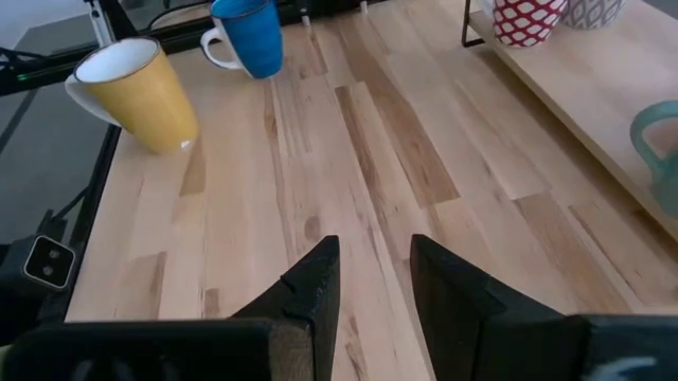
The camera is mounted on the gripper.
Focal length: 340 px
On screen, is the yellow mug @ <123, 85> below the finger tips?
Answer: no
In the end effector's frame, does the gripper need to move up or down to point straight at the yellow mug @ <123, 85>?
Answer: up
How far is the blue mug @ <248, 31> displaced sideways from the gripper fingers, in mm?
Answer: 141 to the left
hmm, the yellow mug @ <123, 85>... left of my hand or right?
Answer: left
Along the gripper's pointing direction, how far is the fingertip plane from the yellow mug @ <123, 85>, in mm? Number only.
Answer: 283
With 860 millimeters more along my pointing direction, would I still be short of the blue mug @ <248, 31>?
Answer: no
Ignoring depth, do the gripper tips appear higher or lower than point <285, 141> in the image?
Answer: lower
